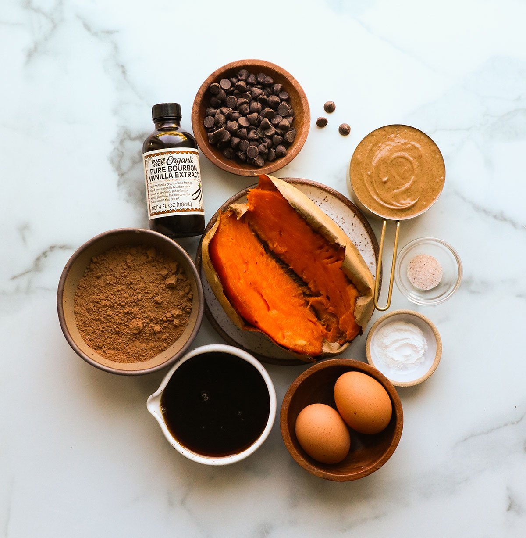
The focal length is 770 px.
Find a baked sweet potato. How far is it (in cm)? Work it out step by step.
Location: (288, 271)
Edge pixels: (229, 208), (351, 338)
Size in pixels = √((351 - 229)² + (338 - 208)²) = 178 px
True size ≈ 14.7 cm
Depth = focal length × true size / size in pixels = 770 × 14.7 / 178 = 63.6 cm
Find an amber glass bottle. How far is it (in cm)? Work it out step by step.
Location: (172, 176)
Edge pixels: (164, 102), (180, 236)
Size in pixels = √((180 - 164)² + (236 - 102)²) = 135 px
True size ≈ 11.2 cm
Depth = focal length × true size / size in pixels = 770 × 11.2 / 135 = 63.9 cm
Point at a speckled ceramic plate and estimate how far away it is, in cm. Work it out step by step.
Location: (331, 209)
Edge pixels: (224, 338), (347, 199)
Size in pixels = √((347 - 224)² + (338 - 199)²) = 186 px
True size ≈ 16.2 cm
Depth = focal length × true size / size in pixels = 770 × 16.2 / 186 = 67.1 cm
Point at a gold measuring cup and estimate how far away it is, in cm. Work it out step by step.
Location: (395, 182)
Edge pixels: (381, 311), (402, 126)
Size in pixels = √((402 - 381)² + (311 - 126)²) = 186 px
True size ≈ 16.0 cm
Depth = focal length × true size / size in pixels = 770 × 16.0 / 186 = 66.2 cm
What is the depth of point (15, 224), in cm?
68.6
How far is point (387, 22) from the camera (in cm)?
69.7
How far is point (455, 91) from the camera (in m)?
0.70
